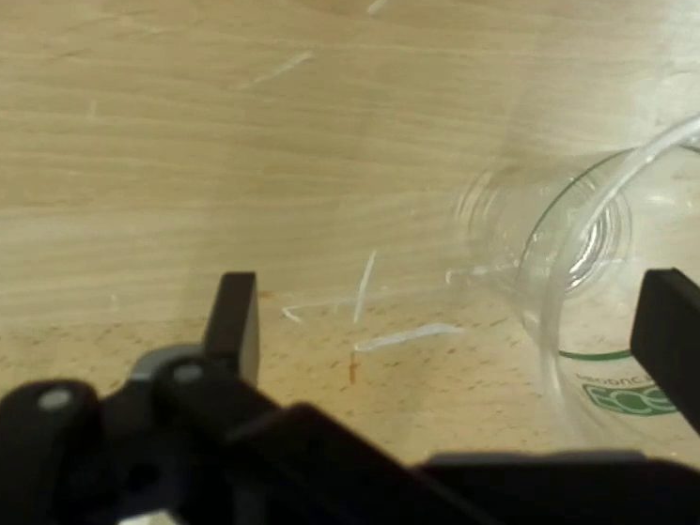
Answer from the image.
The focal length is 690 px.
1. Pixel <60, 335> is how far from the camera? Answer in a sentence.
As far as I can tell, pixel <60, 335> is 26.3 cm from the camera.
2. If I'm looking through this camera, how far away is pixel <593, 55>? Tell me briefly.
The camera sees pixel <593, 55> at a depth of 26.8 cm.
3. How far from the camera would you say pixel <336, 131> is? Answer in a sentence.
From where the picture was taken, pixel <336, 131> is about 26.3 cm away.
4. What is the distance between pixel <60, 335> and pixel <199, 267>, measured point to point? Answer in a sentence.
The real-world distance between pixel <60, 335> and pixel <199, 267> is approximately 6.0 cm.
5. Could you estimate how far pixel <90, 46> is from the camera? Answer in a sentence.
Relative to the camera, pixel <90, 46> sits at a depth of 24.8 cm.
